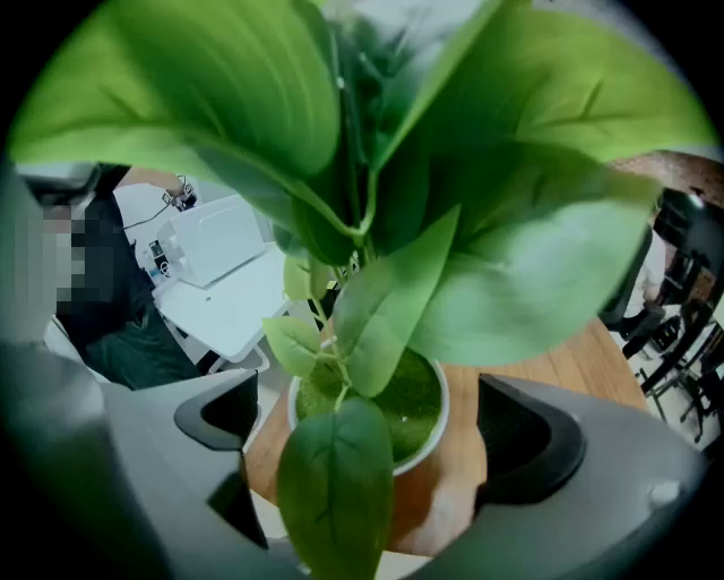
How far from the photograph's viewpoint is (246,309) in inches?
11.21

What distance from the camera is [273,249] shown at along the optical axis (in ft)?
1.85

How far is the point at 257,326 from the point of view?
245 millimetres
